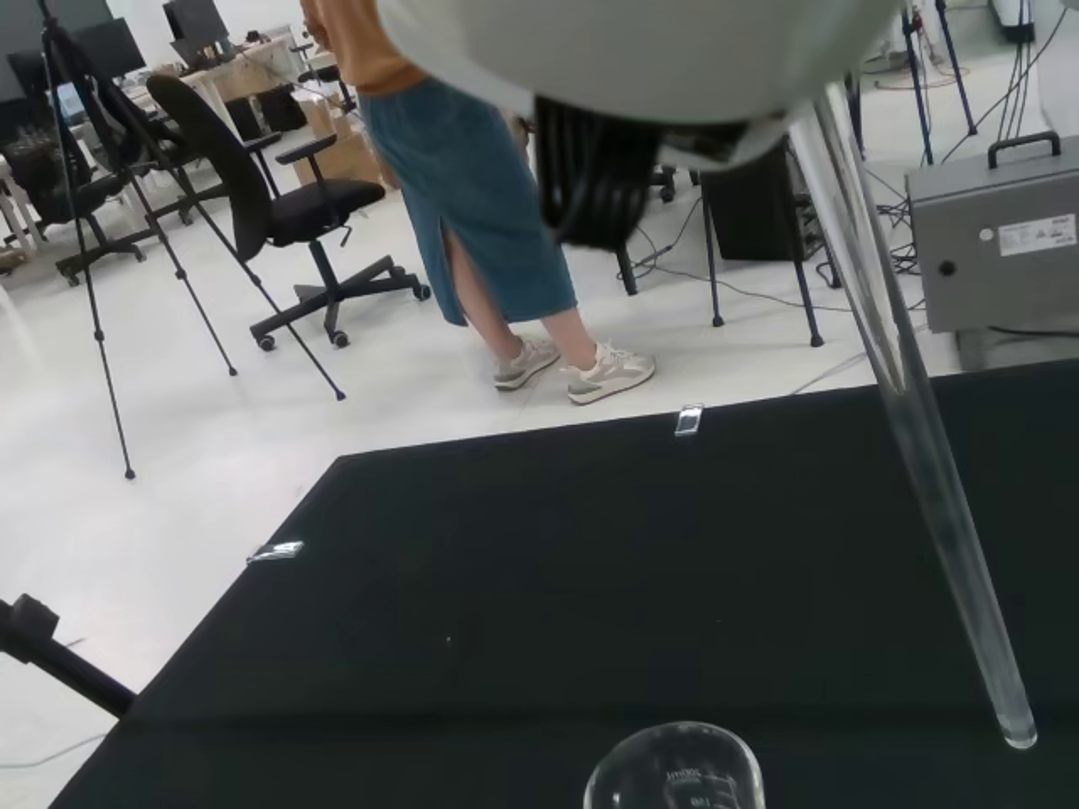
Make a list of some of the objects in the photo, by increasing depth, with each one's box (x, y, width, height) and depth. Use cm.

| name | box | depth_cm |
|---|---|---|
| black tripod | [0, 595, 135, 123] | 69.1 |
| gray metal box | [907, 133, 172, 199] | 204.3 |
| black tripod | [701, 138, 123, 209] | 278.9 |
| black office chair | [147, 74, 283, 277] | 337.5 |
| cardboard box | [300, 101, 36, 37] | 508.8 |
| black office chair | [0, 126, 153, 161] | 597.7 |
| computer monitor | [7, 49, 42, 50] | 600.9 |

